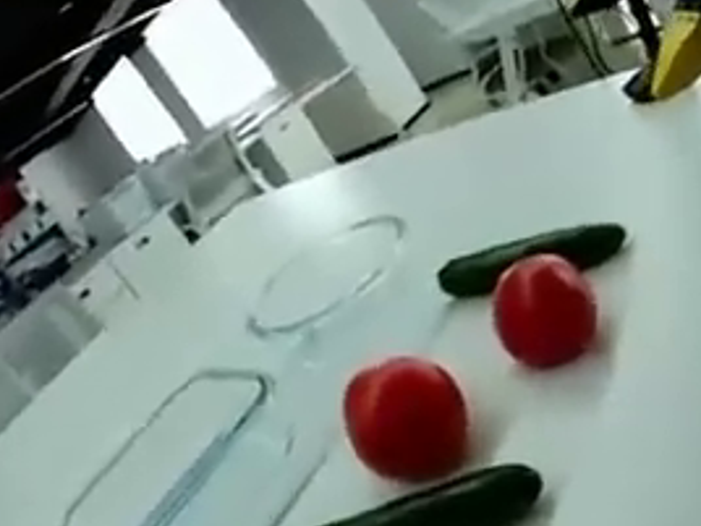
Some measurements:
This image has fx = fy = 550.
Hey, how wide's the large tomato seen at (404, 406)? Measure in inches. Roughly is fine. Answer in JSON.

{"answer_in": 3}

